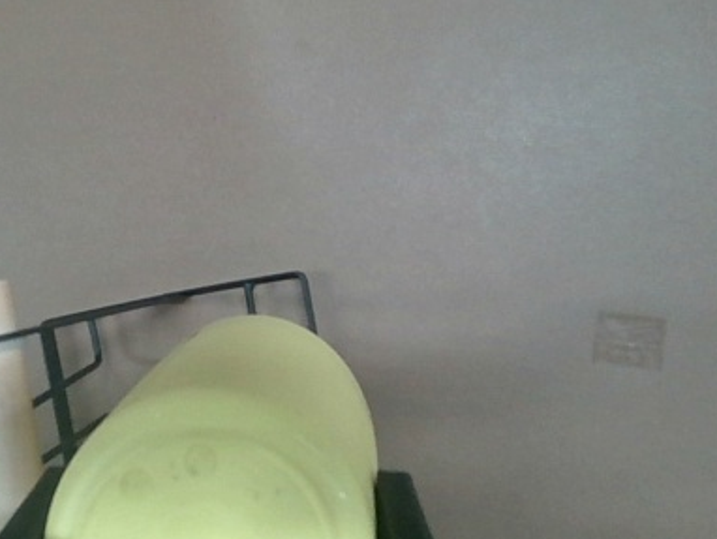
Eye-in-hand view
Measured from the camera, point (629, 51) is 0.336 metres away.
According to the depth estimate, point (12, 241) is 0.348 metres from the camera.
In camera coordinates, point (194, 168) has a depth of 0.344 metres.
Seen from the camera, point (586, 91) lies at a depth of 0.337 metres.
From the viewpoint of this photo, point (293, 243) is 0.343 metres away.
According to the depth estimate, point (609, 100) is 0.337 metres from the camera.
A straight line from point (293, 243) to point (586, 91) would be 0.150 metres long.
